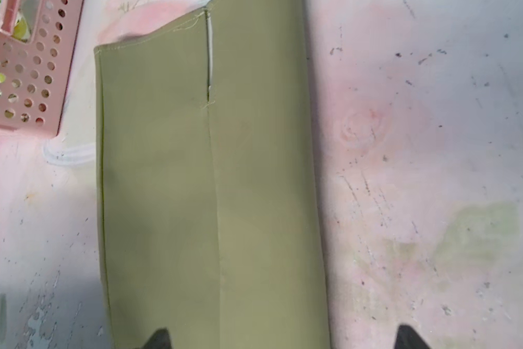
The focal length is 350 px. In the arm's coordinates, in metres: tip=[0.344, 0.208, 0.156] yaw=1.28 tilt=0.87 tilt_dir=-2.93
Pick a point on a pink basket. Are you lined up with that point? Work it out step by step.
Pink basket: at (23, 84)
Spot straight below the gripper: (389, 290)
Error right in the image ≈ -0.343 m
Error up in the image ≈ 0.176 m
Image right, in the arm's axes = (cos(yaw), sin(yaw)) = (cos(1.28), sin(1.28)) = (0.287, 0.958)
Image up, in the arm's axes = (-sin(yaw), cos(yaw)) = (-0.958, 0.287)
Move = error right × image right + error up × image up = -0.343 × (0.287, 0.958) + 0.176 × (-0.958, 0.287) = (-0.267, -0.278) m
Goal = tip + move = (0.344, 0.208) + (-0.267, -0.278) = (0.077, -0.070) m
Length of the move = √((-0.267)² + (-0.278)²) = 0.385 m
Lined up (within 0.02 m)? 0.385 ≥ 0.02, so no
